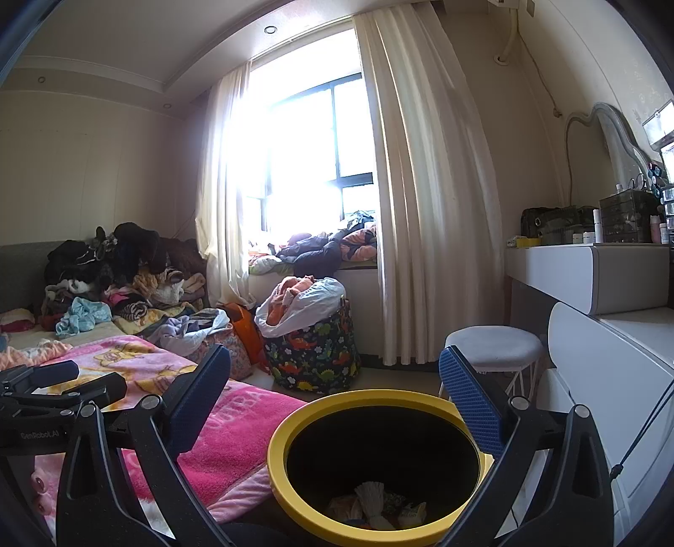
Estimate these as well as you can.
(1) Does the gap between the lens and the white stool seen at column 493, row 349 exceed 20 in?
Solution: Yes
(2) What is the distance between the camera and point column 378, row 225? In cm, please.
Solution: Roughly 134 cm
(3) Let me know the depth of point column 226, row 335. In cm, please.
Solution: Roughly 151 cm
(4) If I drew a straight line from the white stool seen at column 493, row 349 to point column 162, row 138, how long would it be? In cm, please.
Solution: Roughly 345 cm
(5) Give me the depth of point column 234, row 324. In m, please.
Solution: Roughly 1.63 m
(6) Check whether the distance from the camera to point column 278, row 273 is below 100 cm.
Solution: No
